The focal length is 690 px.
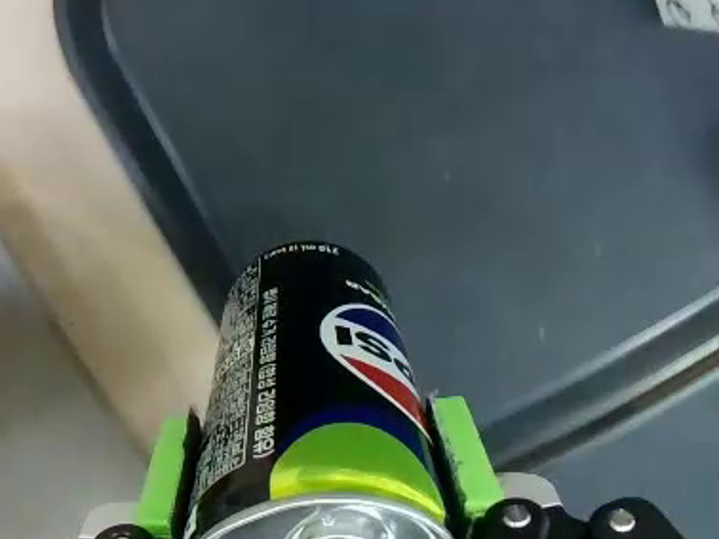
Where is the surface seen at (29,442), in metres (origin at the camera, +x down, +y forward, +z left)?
(0.076, 0.265, 0.139)

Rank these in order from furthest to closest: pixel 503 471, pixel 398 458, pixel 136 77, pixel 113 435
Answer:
pixel 503 471 > pixel 113 435 > pixel 136 77 > pixel 398 458

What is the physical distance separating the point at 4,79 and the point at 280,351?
0.15 m

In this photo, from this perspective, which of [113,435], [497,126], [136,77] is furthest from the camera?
[113,435]

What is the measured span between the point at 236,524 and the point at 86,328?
16.9 centimetres

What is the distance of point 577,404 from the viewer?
28.8 centimetres

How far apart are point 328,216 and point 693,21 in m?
0.15

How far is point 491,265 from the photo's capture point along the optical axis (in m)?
0.26

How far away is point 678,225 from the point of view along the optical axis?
0.854 ft

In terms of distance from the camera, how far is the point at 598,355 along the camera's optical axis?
27.8 centimetres

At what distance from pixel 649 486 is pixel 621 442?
0.04 meters

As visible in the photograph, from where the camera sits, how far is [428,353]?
10.57 inches

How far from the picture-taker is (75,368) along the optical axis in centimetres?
25.4

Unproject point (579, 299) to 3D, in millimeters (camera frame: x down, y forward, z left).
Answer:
(13, 267, -88)

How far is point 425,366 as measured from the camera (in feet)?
0.89

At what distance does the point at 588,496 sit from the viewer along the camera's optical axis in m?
0.31

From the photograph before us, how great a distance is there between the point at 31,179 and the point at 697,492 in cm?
34.6

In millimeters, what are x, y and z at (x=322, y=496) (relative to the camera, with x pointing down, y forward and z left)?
(37, 110, 5)

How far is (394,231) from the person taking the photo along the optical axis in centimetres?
24.8

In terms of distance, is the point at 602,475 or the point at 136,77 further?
the point at 602,475

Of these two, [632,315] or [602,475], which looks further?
[602,475]

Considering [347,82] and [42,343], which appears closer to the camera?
[347,82]

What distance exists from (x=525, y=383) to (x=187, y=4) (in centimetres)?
19.6
